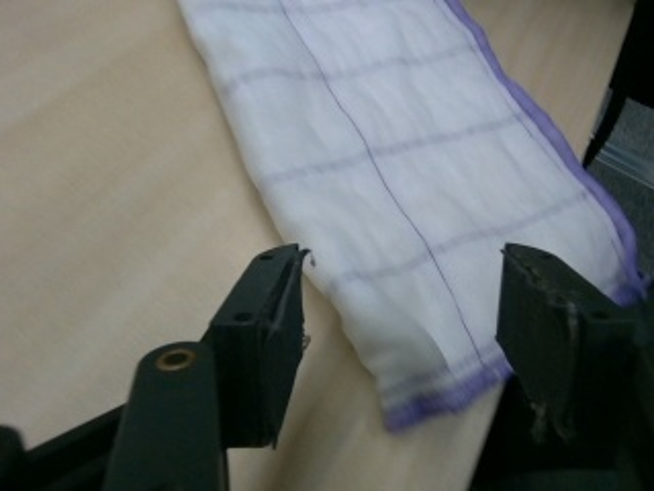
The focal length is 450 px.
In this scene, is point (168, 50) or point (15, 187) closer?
point (15, 187)

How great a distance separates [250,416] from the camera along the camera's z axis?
0.072 metres

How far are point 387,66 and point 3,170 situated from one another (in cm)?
15.4

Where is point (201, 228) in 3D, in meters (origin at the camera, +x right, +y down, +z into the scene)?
(-0.041, -0.006, 0.151)

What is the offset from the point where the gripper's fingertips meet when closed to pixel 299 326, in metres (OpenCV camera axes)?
(-0.026, 0.010, -0.016)

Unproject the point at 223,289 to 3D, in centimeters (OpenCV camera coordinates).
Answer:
(-3.2, 1.4, 14.2)

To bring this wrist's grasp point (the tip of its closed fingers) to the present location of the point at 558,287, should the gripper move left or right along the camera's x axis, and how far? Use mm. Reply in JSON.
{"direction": "right", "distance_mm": 22}

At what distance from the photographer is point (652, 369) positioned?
5.7 cm

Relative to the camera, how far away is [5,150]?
0.514 ft

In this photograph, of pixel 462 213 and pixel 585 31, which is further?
pixel 585 31

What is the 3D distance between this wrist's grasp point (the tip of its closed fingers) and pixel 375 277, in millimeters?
39

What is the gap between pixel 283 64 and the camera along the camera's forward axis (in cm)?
19.5

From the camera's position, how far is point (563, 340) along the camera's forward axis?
0.229 feet

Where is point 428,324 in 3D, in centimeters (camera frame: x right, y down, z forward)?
(3.4, 2.6, 14.5)

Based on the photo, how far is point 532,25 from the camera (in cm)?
24.8

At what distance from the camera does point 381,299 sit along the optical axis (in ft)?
0.483

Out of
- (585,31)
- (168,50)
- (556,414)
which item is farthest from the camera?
(585,31)

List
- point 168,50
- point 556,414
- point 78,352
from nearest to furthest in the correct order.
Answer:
1. point 556,414
2. point 78,352
3. point 168,50

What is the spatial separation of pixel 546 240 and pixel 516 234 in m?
0.014

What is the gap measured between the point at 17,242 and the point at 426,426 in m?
0.134

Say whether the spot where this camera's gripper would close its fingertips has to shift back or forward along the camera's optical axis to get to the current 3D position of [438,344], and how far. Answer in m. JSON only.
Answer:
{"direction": "forward", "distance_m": 0.030}

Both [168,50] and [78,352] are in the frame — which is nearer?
[78,352]

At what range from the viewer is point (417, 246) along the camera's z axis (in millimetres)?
160

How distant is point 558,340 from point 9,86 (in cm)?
19.6

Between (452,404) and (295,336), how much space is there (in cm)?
6.8

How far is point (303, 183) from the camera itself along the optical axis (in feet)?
0.542

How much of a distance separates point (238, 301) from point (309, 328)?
64 millimetres
